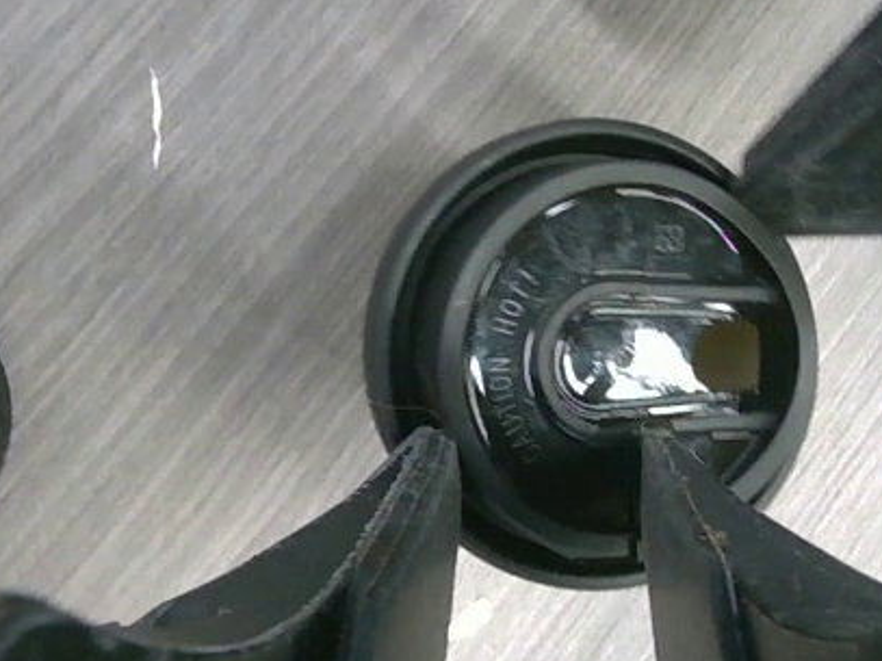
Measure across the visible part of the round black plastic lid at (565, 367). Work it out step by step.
Physical size: about 6.6 cm
Edge pixels: (460, 450), (753, 219)
Size in the image = sqrt((753 - 460)^2 + (450 - 219)^2) = 373 px
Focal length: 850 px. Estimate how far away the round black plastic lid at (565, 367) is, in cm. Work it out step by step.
Distance from the camera = focal length * physical size / size in the image = 850 * 6.6 / 373 = 15.0 cm
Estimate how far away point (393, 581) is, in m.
0.088
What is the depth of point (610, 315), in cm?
14.7
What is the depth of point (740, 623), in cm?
7.4
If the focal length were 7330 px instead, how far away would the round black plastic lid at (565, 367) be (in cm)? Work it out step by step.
Distance from the camera = focal length * physical size / size in the image = 7330 * 6.6 / 373 = 129.7 cm
